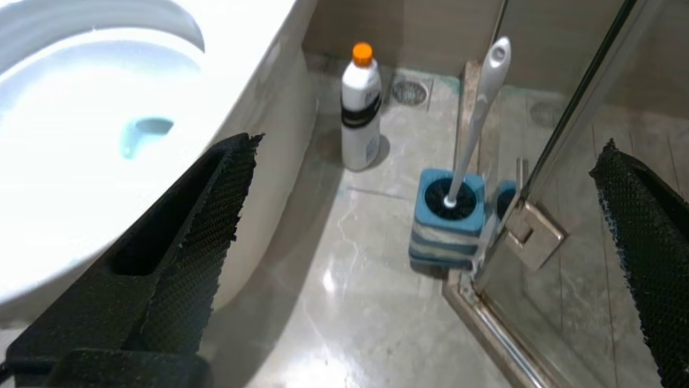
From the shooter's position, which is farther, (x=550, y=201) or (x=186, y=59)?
(x=186, y=59)

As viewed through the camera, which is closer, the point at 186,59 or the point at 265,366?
the point at 186,59

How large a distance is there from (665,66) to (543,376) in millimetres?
484

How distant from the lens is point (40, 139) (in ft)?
1.932

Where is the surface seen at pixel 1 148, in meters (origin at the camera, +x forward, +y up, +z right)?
(0.555, 0.054, -0.400)

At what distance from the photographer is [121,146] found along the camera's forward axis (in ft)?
2.162

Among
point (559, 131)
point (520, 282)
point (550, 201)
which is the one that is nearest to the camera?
point (559, 131)

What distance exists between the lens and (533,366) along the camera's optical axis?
620 mm

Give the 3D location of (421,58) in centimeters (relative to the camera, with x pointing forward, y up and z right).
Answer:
(101.5, 31.5, 18.0)

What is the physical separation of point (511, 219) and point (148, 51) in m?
0.514

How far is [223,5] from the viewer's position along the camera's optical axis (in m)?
0.527

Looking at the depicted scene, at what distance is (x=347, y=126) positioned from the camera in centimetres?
79.2

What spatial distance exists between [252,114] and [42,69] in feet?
1.005

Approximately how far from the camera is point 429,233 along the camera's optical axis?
65.5cm

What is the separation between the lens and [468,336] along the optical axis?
0.711 m

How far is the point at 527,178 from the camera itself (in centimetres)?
44.7

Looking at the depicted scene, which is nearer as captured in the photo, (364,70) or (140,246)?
(140,246)

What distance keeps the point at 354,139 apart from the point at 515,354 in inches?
17.44

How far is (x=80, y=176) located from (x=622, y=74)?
616 mm

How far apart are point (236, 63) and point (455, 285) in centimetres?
46.9

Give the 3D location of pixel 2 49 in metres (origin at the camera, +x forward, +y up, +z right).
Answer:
(0.554, 0.172, -0.401)

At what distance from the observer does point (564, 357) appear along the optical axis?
0.545 meters

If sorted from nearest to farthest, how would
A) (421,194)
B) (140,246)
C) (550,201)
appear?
(140,246)
(550,201)
(421,194)
